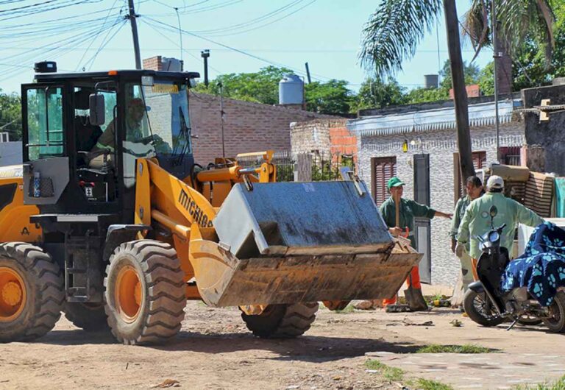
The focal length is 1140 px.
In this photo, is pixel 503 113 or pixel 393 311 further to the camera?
pixel 503 113

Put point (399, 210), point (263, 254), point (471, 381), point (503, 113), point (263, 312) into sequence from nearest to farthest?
1. point (471, 381)
2. point (263, 254)
3. point (263, 312)
4. point (399, 210)
5. point (503, 113)

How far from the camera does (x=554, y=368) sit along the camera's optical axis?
967 centimetres

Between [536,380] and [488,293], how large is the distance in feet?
15.0

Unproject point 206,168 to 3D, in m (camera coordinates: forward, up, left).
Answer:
(13.99, 0.33, 0.94)

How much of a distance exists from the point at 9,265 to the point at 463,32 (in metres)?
10.4

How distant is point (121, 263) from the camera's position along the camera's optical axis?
497 inches

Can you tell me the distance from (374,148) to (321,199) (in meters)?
12.1

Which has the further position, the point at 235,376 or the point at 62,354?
the point at 62,354

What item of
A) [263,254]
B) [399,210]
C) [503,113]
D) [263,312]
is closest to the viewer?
[263,254]

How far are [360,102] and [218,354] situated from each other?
160 feet

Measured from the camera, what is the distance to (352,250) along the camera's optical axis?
11.7m

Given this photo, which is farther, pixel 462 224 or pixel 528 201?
pixel 528 201

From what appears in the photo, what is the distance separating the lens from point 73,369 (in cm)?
1074

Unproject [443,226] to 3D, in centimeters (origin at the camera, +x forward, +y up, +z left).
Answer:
(2170, -60, -306)

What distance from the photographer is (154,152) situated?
13719 millimetres

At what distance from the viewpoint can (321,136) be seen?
27562 mm

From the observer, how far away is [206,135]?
1426 inches

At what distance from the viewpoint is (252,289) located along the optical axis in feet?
37.6

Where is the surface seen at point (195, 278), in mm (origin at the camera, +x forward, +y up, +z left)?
(12195, -895, 934)

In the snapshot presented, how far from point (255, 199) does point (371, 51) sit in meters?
6.73

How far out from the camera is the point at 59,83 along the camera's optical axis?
14.0 m

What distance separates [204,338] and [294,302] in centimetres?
202
